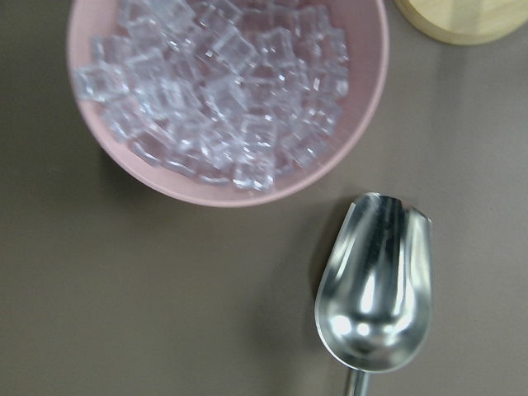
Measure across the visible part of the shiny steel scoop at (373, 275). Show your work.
Physical size ≈ 14.8 cm
Edge pixels: (373, 193), (373, 371)
Size in the image = 371 - 193 = 178 px
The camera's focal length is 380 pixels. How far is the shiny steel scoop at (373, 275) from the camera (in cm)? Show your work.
Depth = focal length × physical size / size in the image = 380 × 14.8 / 178 = 31.6 cm
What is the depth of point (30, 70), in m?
0.33
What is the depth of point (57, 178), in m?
0.34
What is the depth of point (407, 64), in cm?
33.7
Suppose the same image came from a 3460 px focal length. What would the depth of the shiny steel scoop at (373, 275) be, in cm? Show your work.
Depth = focal length × physical size / size in the image = 3460 × 14.8 / 178 = 287.7 cm
